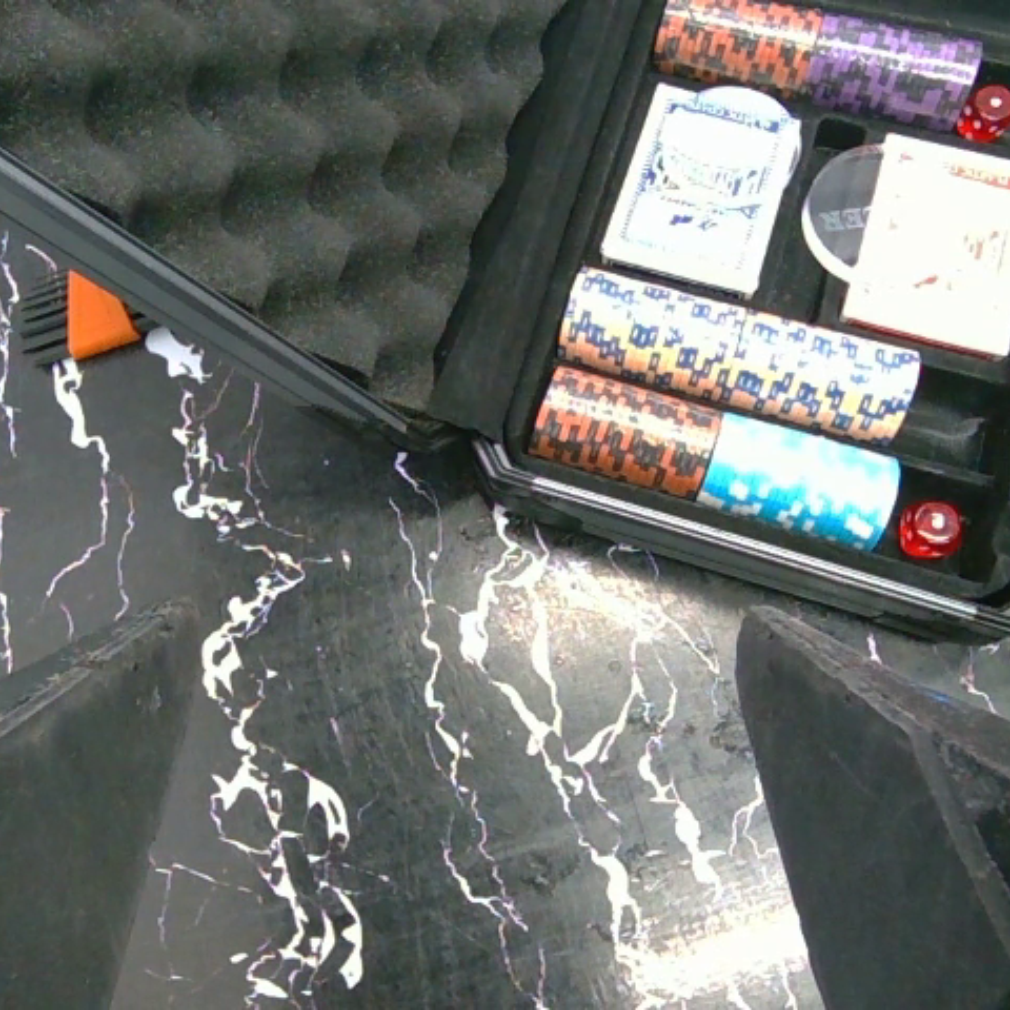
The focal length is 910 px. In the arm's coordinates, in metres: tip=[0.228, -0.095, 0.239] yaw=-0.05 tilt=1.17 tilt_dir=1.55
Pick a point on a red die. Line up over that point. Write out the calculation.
Red die: pixel (994, 110)
Going straight down, the gripper lands at: (507, 717)
Offset right in the picture ~ 0.213 m
Offset up in the picture ~ 0.256 m
Picture right, in the arm's axes = (cos(yaw), sin(yaw)) = (cos(-0.05), sin(-0.05)) = (0.999, -0.050)
Picture up, in the arm's axes = (-sin(yaw), cos(yaw)) = (0.050, 0.999)
Move = offset right * picture right + offset up * picture up = 0.213 * (0.999, -0.050) + 0.256 * (0.050, 0.999) = (0.226, 0.245) m
Target = tip + move = (0.228, -0.095) + (0.226, 0.245) = (0.454, 0.150) m
Distance to move = sqrt(0.226**2 + 0.245**2) = 0.333 m
Lined up to begin with (within 0.02 m)? 0.333 >= 0.02, so no
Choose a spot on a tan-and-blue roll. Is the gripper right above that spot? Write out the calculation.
Tan-and-blue roll: pixel (825, 379)
Going straight down, the gripper lands at: (507, 717)
Offset right in the picture ~ 0.123 m
Offset up in the picture ~ 0.122 m
Picture right, in the arm's axes = (cos(yaw), sin(yaw)) = (cos(-0.05), sin(-0.05)) = (0.999, -0.050)
Picture up, in the arm's axes = (-sin(yaw), cos(yaw)) = (0.050, 0.999)
Move = offset right * picture right + offset up * picture up = 0.123 * (0.999, -0.050) + 0.122 * (0.050, 0.999) = (0.129, 0.116) m
Target = tip + move = (0.228, -0.095) + (0.129, 0.116) = (0.357, 0.021) m
Distance to move = sqrt(0.129**2 + 0.116**2) = 0.173 m
Lined up (within 0.02 m)? 0.173 >= 0.02, so no
